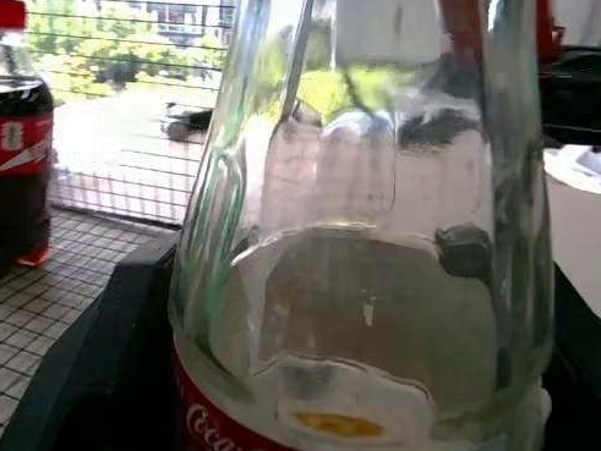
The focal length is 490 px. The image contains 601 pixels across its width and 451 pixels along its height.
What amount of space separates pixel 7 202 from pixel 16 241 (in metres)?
0.027

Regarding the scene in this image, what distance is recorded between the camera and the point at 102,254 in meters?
0.315

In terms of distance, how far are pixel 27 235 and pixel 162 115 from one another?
353mm

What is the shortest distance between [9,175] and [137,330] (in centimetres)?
23.7

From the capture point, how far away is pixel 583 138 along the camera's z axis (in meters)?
0.144

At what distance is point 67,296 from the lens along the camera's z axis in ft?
0.891

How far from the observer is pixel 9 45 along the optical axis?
24.7 cm

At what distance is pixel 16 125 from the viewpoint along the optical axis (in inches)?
9.66

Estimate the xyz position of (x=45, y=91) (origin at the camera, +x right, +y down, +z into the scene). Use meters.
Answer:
(-0.144, -0.077, 0.266)

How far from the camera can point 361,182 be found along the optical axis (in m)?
0.066

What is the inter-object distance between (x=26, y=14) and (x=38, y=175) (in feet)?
0.287

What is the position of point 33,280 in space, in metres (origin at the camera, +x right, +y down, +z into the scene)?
(-0.158, 0.033, 0.281)

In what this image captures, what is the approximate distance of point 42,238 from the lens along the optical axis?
0.289 m

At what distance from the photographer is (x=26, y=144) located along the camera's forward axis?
253mm

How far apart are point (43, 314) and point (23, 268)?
0.182 feet

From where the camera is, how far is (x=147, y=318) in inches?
2.55

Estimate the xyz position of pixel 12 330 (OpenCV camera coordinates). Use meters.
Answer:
(-0.146, 0.054, 0.240)
